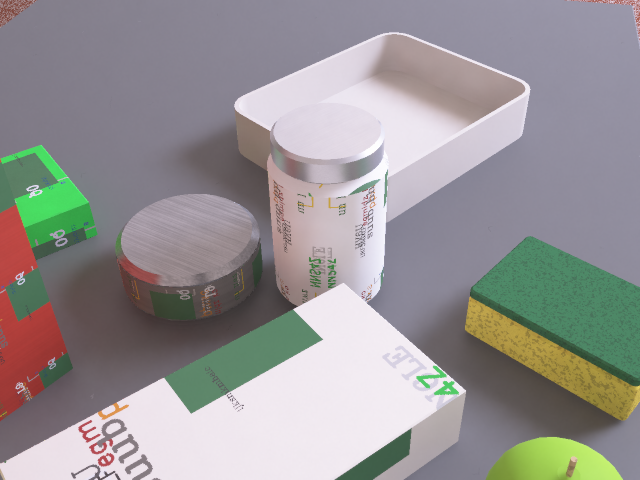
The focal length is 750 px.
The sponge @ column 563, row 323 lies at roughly 38.4cm from the camera.
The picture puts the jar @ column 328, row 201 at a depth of 38.0cm.
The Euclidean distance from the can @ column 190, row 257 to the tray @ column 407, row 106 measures 26.7cm.
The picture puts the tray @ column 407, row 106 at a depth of 61.6cm.
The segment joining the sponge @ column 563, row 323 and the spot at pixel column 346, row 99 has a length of 30.8cm.
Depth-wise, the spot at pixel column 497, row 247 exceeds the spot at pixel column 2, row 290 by 13.0cm.
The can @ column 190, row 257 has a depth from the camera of 42.7cm.
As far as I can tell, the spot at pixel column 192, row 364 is 35.9cm from the camera.
